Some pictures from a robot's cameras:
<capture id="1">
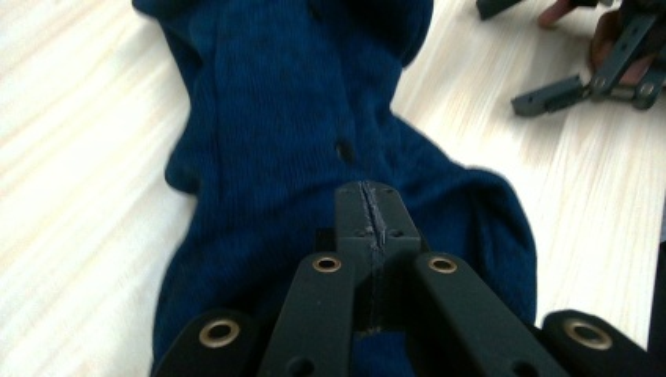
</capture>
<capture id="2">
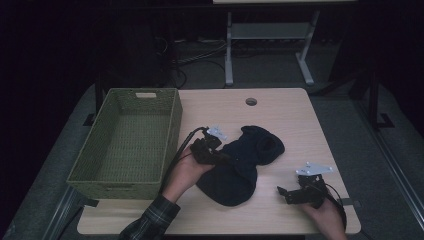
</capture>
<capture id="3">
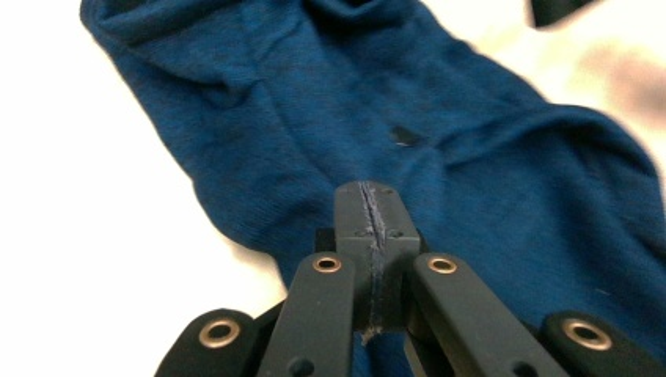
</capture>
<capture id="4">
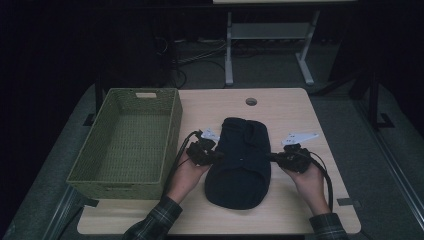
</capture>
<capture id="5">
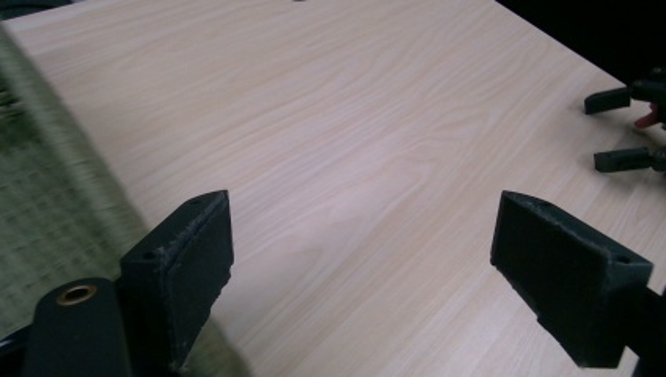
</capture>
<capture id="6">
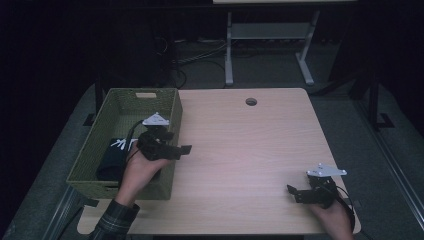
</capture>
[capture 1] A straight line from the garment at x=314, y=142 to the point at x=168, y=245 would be 96 millimetres long.
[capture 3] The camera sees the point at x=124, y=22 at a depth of 181 millimetres.
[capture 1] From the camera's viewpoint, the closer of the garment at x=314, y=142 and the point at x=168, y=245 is the garment at x=314, y=142.
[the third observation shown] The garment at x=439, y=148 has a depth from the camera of 191 millimetres.
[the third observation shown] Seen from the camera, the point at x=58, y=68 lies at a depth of 190 millimetres.
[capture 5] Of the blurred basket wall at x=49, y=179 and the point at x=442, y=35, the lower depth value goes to the blurred basket wall at x=49, y=179.
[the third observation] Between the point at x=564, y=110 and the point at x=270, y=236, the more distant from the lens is the point at x=564, y=110.
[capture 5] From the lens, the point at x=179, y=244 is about 70 millimetres away.
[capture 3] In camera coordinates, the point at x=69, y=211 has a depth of 158 millimetres.
